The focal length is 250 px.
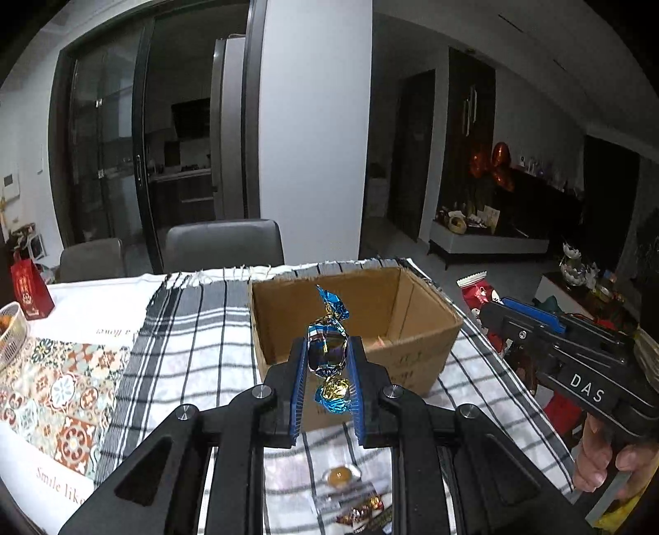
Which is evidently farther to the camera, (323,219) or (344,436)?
(323,219)

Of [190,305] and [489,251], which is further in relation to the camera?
[489,251]

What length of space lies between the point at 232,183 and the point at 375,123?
2.662m

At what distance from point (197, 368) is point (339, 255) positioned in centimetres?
128.9

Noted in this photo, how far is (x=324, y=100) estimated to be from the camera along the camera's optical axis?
1.083 metres

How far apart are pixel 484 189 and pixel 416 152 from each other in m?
0.908

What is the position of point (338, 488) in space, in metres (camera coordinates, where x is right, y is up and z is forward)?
(0.014, -0.236, 0.215)

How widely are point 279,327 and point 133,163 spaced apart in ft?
4.942

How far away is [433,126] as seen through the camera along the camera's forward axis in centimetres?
215.3

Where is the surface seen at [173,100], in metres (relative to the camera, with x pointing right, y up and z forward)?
(-2.028, 2.389, 2.266)

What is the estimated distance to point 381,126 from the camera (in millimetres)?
3020

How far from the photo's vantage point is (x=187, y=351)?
39.5 cm

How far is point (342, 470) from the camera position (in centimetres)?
23.3

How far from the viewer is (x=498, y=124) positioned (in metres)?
1.906

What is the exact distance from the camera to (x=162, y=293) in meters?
0.543

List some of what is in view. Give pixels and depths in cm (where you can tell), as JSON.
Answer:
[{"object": "open cardboard box", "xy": [428, 329]}, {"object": "red packet", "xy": [478, 290], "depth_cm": 15.6}, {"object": "red gift bag", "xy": [31, 290]}, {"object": "checked cloth", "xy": [194, 329], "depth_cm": 44.6}]

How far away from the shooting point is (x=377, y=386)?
0.275 ft
